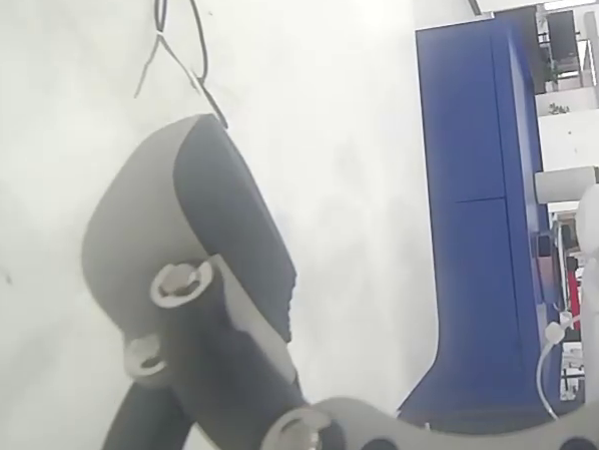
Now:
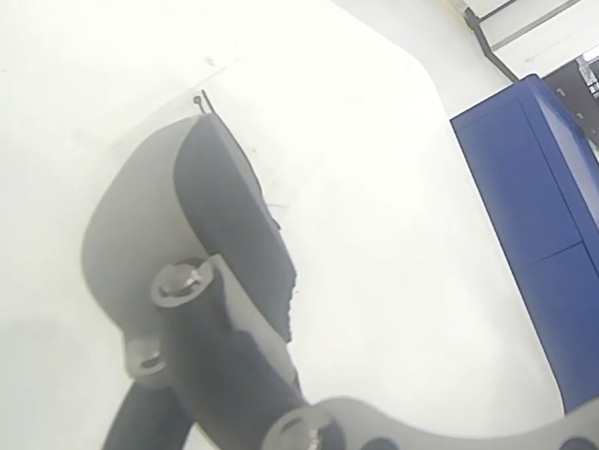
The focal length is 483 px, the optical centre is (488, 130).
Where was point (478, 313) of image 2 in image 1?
[390, 243]
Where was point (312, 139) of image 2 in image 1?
[277, 17]
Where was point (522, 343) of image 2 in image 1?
[419, 278]
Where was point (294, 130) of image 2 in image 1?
[261, 1]
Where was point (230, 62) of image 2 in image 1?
out of view
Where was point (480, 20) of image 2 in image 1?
out of view
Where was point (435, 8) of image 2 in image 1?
out of view
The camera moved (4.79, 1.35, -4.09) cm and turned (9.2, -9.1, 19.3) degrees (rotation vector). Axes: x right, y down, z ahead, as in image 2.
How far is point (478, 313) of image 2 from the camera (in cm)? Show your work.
In image 1: (390, 243)
Lens distortion: small
With the camera's turn undone = (390, 243) rotated by (-9.2, 9.1, -19.3) degrees = (521, 340)
Parallax in x = 521 - 478 = 43 px
Pixels from centre = 521 - 488 = 33 px
Depth = (focal length × move right - pixels from centre × move ahead) / parallax = (483 × 4.79 - 33 × (-4.09)) / 43 = (2313.57 - (-134.97)) / 43 = 2448.54 / 43 = 56.9 cm
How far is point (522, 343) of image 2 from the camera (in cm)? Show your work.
In image 1: (419, 278)
Lens distortion: small
With the camera's turn undone = (419, 278) rotated by (-9.2, 9.1, -19.3) degrees = (563, 369)
Parallax in x = 563 - 522 = 41 px
Pixels from centre = 563 - 488 = 75 px
Depth = (focal length × move right - pixels from centre × move ahead) / parallax = (483 × 4.79 - 75 × (-4.09)) / 41 = (2313.57 - (-306.75)) / 41 = 2620.32 / 41 = 63.9 cm
